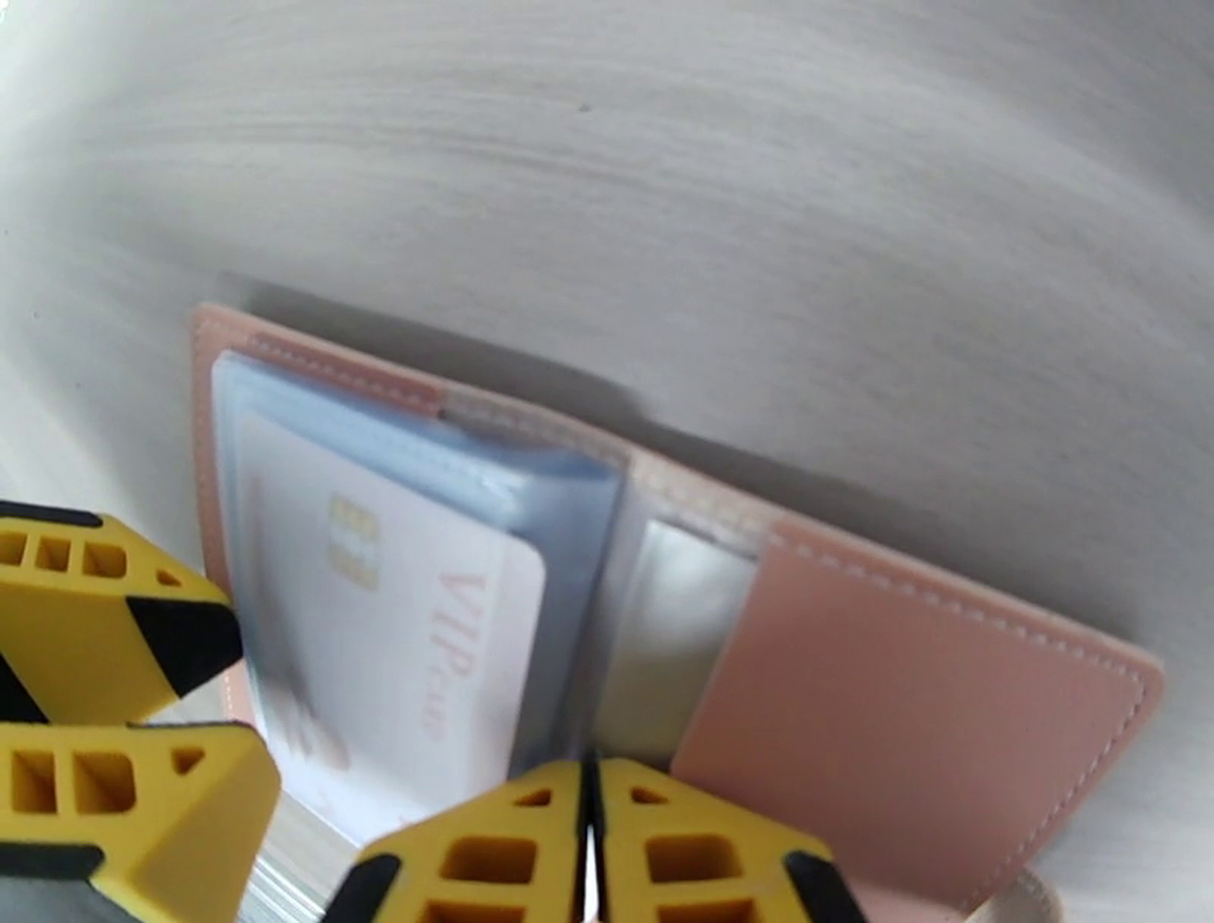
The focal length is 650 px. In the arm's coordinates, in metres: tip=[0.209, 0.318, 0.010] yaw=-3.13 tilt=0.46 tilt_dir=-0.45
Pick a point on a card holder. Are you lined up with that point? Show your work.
Card holder: pixel (946, 718)
Spot straight below the gripper: (623, 782)
Error right in the picture ≈ 0.043 m
Error up in the picture ≈ 0.025 m
Picture right, in the arm's axes = (cos(yaw), sin(yaw)) = (cos(-3.13), sin(-3.13)) = (-1.000, -0.012)
Picture up, in the arm's axes = (-sin(yaw), cos(yaw)) = (0.012, -1.000)
Move = error right × picture right + error up × picture up = 0.043 × (-1.000, -0.012) + 0.025 × (0.012, -1.000) = (-0.043, -0.026) m
New position = tip + move = (0.209, 0.318) + (-0.043, -0.026) = (0.166, 0.292) m
Length of the move = √((-0.043)² + (-0.026)²) = 0.050 m
Lined up (within 0.02 m)? 0.050 ≥ 0.02, so no
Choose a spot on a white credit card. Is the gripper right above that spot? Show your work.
White credit card: pixel (389, 611)
Spot straight below the gripper: (623, 782)
Error right in the picture ≈ -0.026 m
Error up in the picture ≈ 0.033 m
Picture right, in the arm's axes = (cos(yaw), sin(yaw)) = (cos(-3.13), sin(-3.13)) = (-1.000, -0.012)
Picture up, in the arm's axes = (-sin(yaw), cos(yaw)) = (0.012, -1.000)
Move = error right × picture right + error up × picture up = -0.026 × (-1.000, -0.012) + 0.033 × (0.012, -1.000) = (0.026, -0.033) m
New position = tip + move = (0.209, 0.318) + (0.026, -0.033) = (0.235, 0.285) m
Length of the move = √(0.026² + (-0.033)²) = 0.042 m
Lined up (within 0.02 m)? 0.042 ≥ 0.02, so no
